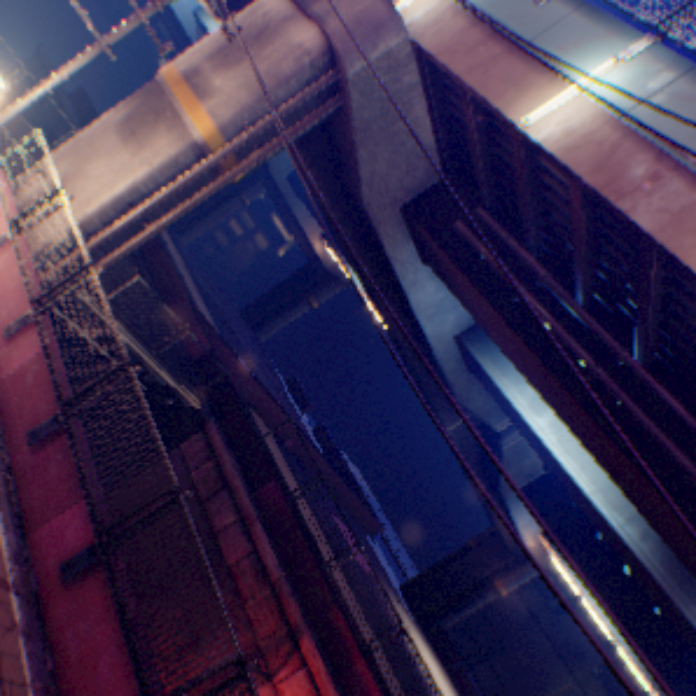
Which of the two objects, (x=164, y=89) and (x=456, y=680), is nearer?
(x=164, y=89)

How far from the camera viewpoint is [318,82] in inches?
625

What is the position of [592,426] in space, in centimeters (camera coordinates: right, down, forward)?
(445, 151, 1384)

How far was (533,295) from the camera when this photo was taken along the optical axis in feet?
51.2

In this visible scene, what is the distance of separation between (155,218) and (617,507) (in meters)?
12.6

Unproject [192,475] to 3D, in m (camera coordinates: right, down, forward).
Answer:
(-4.80, 3.99, 22.43)

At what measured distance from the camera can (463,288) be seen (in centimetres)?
1735

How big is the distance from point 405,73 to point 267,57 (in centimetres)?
285

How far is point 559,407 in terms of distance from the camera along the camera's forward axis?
1543 cm

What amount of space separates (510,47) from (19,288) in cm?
979

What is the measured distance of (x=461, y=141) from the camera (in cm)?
1728

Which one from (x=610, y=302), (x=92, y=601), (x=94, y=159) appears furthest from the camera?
(x=94, y=159)

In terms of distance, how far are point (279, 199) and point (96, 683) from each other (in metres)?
45.0

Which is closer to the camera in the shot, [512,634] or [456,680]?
[456,680]

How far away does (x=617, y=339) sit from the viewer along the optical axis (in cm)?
1435

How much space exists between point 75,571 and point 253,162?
10108 mm

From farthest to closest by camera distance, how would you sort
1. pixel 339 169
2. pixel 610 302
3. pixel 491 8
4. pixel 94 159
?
pixel 339 169 → pixel 94 159 → pixel 491 8 → pixel 610 302

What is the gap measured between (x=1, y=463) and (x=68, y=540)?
1.74 meters

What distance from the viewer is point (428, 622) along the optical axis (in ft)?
128

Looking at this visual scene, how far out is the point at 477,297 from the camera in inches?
651

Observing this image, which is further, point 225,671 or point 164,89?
point 225,671

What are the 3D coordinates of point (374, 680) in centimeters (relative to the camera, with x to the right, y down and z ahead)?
(63, 806, 1720)

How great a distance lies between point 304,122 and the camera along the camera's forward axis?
53.3 feet
